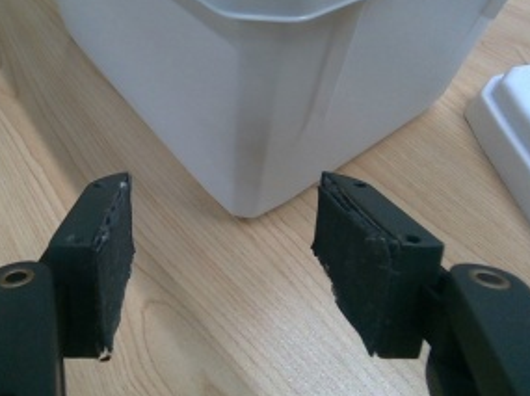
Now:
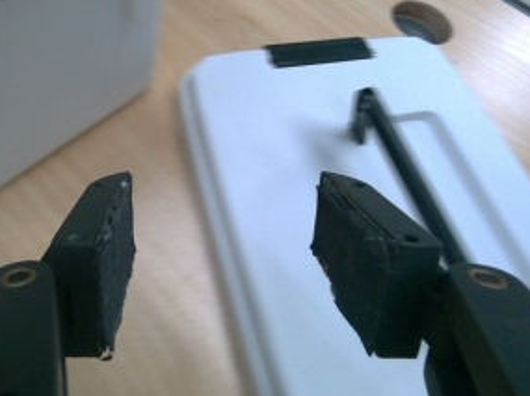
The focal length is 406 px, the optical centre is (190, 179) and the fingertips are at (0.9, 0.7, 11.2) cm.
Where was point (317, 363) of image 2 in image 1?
out of view
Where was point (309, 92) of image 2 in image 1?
out of view
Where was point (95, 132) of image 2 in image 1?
[388, 142]
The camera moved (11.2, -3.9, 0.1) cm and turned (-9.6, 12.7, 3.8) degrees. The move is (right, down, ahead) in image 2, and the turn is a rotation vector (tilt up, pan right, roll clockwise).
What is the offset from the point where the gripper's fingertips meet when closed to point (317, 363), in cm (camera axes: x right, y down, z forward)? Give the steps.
Match in image 1: out of view, so can't triangulate
Depth ≈ 16.8 cm
Right of the camera = (x - centre x) × depth / focal length = (317 - 190) × 16.8 / 406 = 5.3 cm
Down from the camera = (y - centre y) × depth / focal length = (363 - 179) × 16.8 / 406 = 7.6 cm
From the fingertips = (right, down, depth) - fingertips = (5.3, 7.6, 16.8) - (0.9, 0.7, 11.2) = (4.4, 6.9, 5.6) cm
Between the fingers? no
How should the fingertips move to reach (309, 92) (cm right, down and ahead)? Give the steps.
Match in image 1: out of view, so can't triangulate
Depth ≈ 23.4 cm
Right of the camera = (x - centre x) × depth / focal length = (309 - 190) × 23.4 / 406 = 6.9 cm
Down from the camera = (y - centre y) × depth / focal length = (92 - 179) × 23.4 / 406 = -5.0 cm
From the fingertips = (right, down, depth) - fingertips = (6.9, -5.0, 23.4) - (0.9, 0.7, 11.2) = (6.0, -5.7, 12.2) cm
Between the fingers? no
